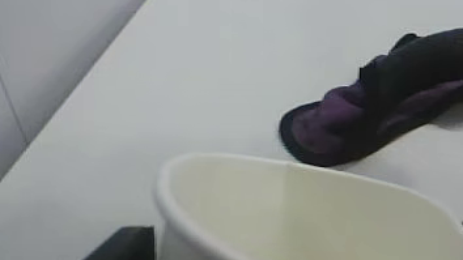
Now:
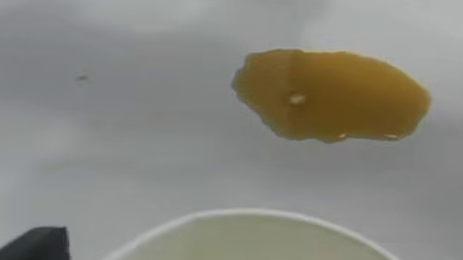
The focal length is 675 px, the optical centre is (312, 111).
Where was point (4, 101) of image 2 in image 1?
out of view
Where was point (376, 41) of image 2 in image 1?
[446, 205]
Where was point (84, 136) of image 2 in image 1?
out of view
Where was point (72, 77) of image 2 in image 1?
out of view
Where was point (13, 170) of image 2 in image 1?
out of view
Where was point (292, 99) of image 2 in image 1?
out of view
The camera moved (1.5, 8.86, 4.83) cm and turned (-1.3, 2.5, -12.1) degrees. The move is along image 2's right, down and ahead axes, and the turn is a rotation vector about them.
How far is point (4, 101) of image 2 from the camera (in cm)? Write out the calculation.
In image 1: out of view, so can't triangulate
Depth by eye ~ 25.4 cm
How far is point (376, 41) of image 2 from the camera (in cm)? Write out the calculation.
In image 1: (446, 205)
Lens distortion: small
With the camera's turn undone = (446, 205) rotated by (1.3, -2.5, 12.1) degrees = (395, 212)
Shift in y = 212 - 41 = 171 px
Pixels from centre = 212 - 111 = 101 px
Depth = (focal length * move down - pixels from centre * move ahead) / shift = (675 * 8.86 - 101 * 4.83) / 171 = (5980.5 - 487.83) / 171 = 5492.67 / 171 = 32.1 cm
